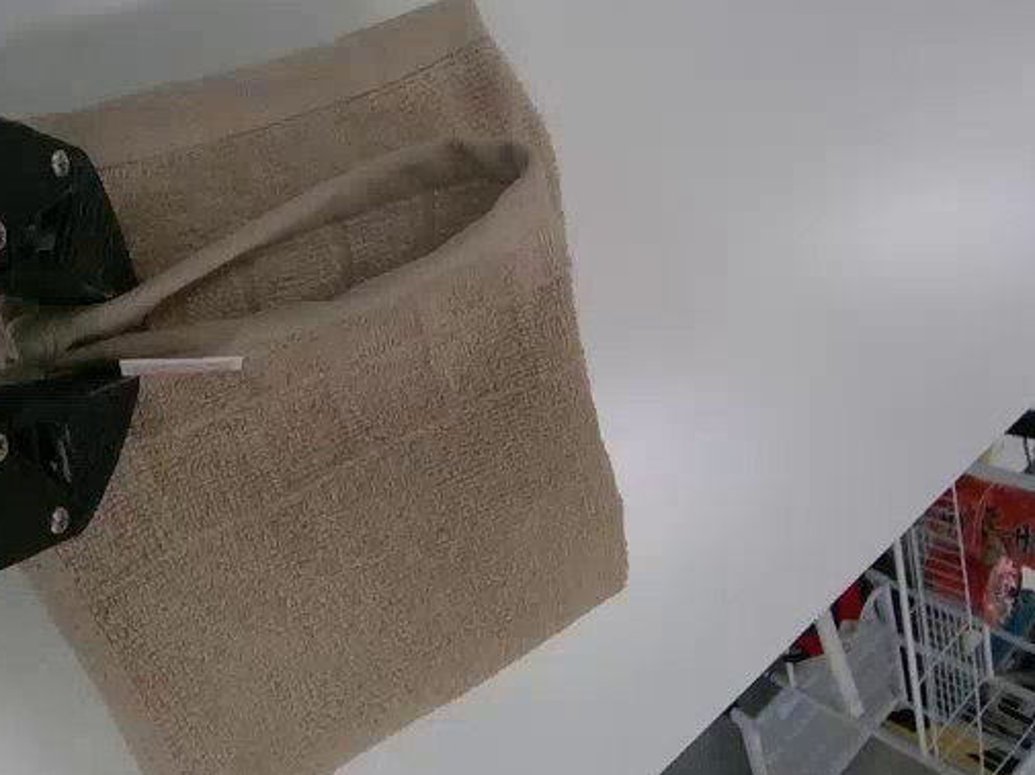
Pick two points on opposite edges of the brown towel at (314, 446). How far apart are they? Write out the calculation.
Actual size ~ 20.6 cm
Edges: (207, 81), (398, 728)
Apparent size = sqrt((398 - 207)**2 + (728 - 81)**2) = 675 px
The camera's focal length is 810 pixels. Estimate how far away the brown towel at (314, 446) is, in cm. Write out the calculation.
Depth = focal length * actual size / apparent size = 810 * 20.6 / 675 = 24.7 cm
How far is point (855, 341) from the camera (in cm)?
44.5
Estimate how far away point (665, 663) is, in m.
0.388
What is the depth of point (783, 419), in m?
0.419
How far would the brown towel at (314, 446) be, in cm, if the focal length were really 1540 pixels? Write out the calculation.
Depth = focal length * actual size / apparent size = 1540 * 20.6 / 675 = 47.0 cm
